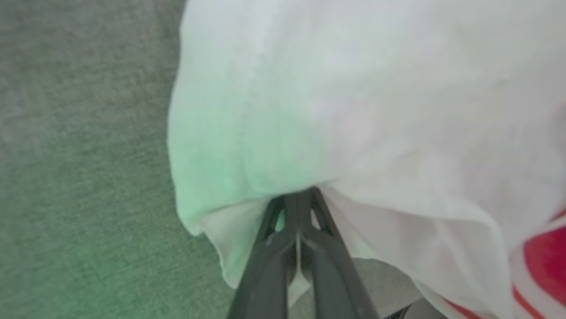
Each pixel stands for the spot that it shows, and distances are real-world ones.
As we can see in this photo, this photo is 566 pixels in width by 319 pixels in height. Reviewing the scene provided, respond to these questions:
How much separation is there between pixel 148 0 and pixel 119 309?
9.3cm

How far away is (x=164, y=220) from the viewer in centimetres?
9.8

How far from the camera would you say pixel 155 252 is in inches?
3.98

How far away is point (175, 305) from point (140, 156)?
0.052 m

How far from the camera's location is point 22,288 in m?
0.090

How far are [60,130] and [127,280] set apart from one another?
0.163 ft

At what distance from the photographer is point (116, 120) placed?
3.43 inches

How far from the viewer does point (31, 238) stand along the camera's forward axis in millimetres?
88

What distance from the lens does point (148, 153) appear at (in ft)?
0.300

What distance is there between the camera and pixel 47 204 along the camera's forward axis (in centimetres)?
8.7

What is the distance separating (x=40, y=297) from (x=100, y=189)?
0.117 feet

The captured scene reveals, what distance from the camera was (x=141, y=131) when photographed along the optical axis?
90mm

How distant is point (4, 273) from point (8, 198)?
0.022 m

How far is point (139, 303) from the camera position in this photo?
0.343ft

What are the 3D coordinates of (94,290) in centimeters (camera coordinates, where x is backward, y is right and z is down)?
(-9.9, -5.7, 4.0)

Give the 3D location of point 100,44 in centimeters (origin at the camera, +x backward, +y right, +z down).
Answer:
(-7.9, -4.6, -2.9)

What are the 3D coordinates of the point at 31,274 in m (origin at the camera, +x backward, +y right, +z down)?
(-0.090, -0.070, 0.032)

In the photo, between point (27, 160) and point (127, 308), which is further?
point (127, 308)
